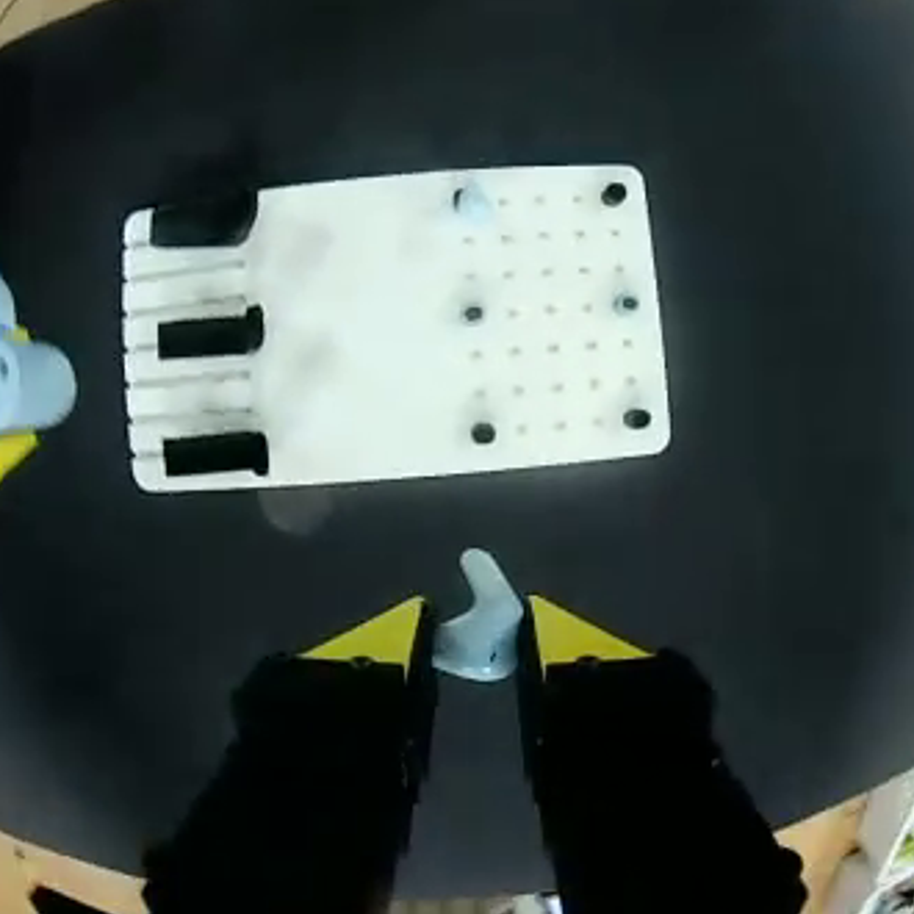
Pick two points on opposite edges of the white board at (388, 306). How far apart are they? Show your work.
Real size ≈ 15.7 cm
Opposite edges: (378, 179), (403, 478)
Size in pixels = √((403 - 378)² + (478 - 179)²) = 300 px
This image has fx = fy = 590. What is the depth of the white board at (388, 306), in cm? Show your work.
Depth = focal length × real size / size in pixels = 590 × 15.7 / 300 = 30.9 cm
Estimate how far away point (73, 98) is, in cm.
28.1
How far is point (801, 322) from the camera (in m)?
0.317
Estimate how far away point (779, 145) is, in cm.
31.5
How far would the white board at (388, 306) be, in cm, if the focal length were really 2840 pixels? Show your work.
Depth = focal length × real size / size in pixels = 2840 × 15.7 / 300 = 148.6 cm
